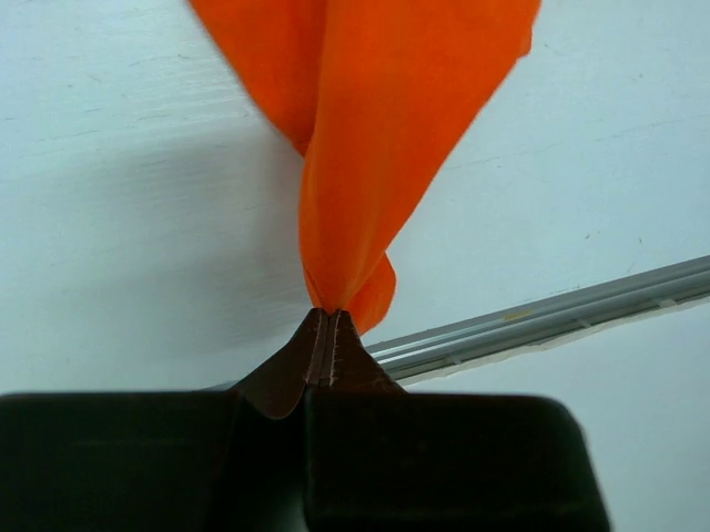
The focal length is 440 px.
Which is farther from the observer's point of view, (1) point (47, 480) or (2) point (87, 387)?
(2) point (87, 387)

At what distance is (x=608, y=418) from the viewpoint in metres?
0.336

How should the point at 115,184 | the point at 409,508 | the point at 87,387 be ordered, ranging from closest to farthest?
the point at 409,508 → the point at 115,184 → the point at 87,387

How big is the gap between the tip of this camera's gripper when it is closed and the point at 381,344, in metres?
0.100

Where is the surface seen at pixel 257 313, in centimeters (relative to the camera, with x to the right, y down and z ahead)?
(-4.3, 2.1, 21.3)

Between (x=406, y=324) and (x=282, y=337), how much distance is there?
68 millimetres

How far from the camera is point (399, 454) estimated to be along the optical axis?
32 mm

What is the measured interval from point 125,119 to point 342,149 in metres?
0.080

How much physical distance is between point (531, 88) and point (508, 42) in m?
0.025

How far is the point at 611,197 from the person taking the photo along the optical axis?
229 mm

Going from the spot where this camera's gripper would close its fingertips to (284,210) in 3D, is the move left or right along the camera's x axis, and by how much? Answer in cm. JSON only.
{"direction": "left", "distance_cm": 2.2}

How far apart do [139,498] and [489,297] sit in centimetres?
23.5

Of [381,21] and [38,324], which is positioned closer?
[381,21]

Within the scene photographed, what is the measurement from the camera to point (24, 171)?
0.520 ft

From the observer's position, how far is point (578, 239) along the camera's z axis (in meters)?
0.239

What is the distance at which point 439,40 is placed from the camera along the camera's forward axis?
0.164m

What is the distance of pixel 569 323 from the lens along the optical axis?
0.278 meters

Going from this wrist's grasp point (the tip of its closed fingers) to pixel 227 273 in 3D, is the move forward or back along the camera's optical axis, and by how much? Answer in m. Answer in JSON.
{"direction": "forward", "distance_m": 0.049}

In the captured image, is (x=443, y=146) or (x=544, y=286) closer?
(x=443, y=146)

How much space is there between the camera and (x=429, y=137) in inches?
7.07

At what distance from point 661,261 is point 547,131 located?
13.2 cm

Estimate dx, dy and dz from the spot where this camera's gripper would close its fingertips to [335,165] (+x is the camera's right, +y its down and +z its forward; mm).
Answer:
(1, -55, 11)

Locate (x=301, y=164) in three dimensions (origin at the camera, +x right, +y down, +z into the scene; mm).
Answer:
(-19, -44, 181)

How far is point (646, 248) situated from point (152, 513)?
0.296 meters

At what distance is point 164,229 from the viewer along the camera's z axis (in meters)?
0.182

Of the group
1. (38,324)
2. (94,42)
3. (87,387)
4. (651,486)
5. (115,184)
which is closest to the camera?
(94,42)

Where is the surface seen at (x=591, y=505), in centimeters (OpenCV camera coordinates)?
(1.7, 1.6, 3.0)
